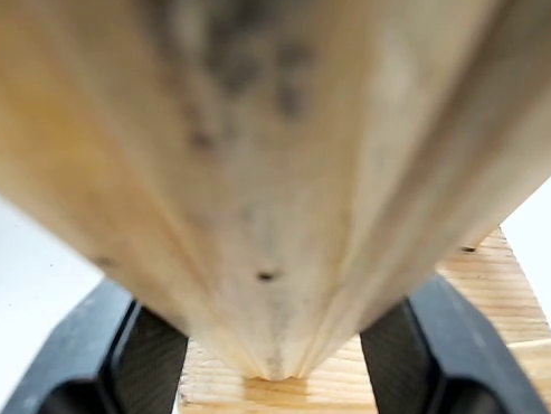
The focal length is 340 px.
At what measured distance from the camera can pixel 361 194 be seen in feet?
0.14

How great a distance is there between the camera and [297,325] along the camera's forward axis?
7.3 centimetres

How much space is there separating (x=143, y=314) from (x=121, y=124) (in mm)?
43

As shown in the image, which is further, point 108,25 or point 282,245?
point 282,245

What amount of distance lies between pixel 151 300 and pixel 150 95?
0.04 m

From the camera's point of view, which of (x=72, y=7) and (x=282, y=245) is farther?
(x=282, y=245)

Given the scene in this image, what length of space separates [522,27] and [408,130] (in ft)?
0.04

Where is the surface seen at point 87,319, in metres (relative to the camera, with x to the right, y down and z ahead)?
(-0.034, 0.021, 0.064)

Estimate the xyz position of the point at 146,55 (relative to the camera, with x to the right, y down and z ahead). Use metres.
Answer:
(-0.012, -0.014, 0.031)

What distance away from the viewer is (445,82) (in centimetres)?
3.3

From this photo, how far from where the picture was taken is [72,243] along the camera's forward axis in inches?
2.00

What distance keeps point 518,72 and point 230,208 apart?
0.04 metres

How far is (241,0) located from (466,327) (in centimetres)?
6.1

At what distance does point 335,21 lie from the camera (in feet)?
0.10

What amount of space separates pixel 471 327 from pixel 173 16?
0.07 m

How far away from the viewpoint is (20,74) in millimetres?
33

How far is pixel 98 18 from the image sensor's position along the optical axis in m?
0.03

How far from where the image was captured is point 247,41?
3.0 centimetres

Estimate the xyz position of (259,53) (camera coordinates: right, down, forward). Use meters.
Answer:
(-0.001, -0.014, 0.031)

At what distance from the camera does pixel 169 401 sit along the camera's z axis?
2.98 inches
